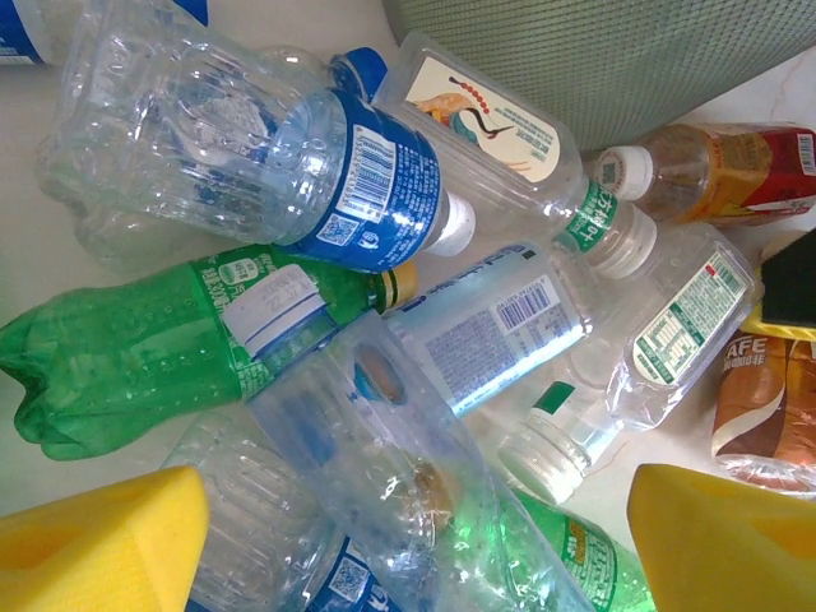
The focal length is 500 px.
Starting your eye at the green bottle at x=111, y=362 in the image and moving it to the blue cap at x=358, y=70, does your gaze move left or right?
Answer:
Right.
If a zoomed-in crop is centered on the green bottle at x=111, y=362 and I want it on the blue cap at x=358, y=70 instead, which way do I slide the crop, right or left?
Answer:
Right.
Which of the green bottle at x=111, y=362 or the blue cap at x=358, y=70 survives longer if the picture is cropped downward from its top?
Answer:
The green bottle.
